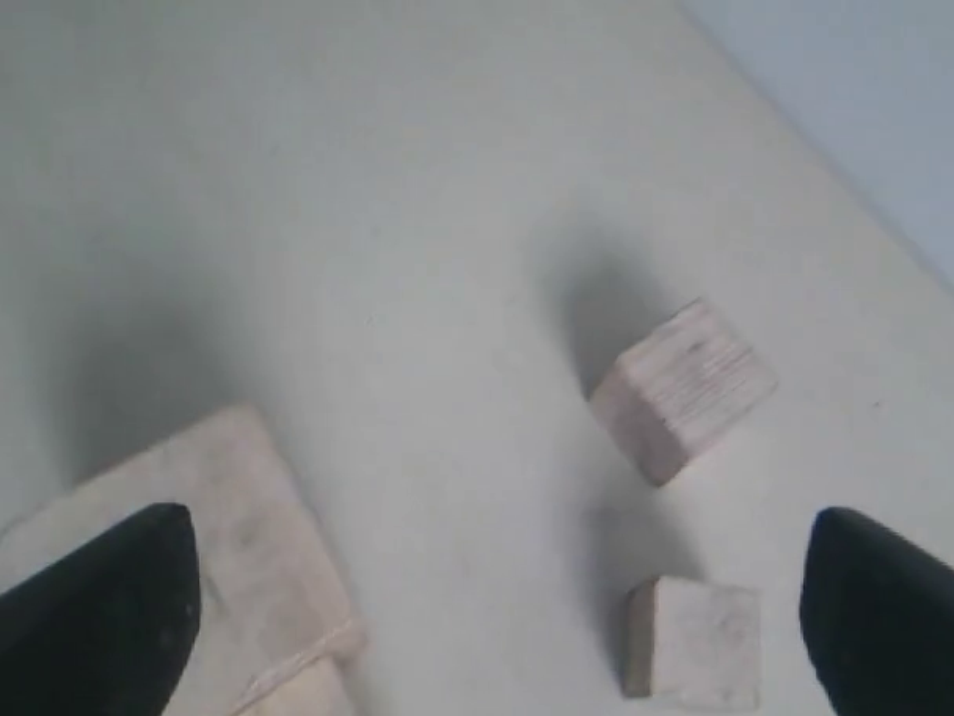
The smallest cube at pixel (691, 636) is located 18.5 cm from the end effector's fingertips.
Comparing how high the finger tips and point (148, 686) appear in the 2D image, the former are higher.
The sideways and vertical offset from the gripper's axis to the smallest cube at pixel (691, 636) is 7.0 cm to the right and 12.1 cm down.
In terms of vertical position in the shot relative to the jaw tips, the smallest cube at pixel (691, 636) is further down.
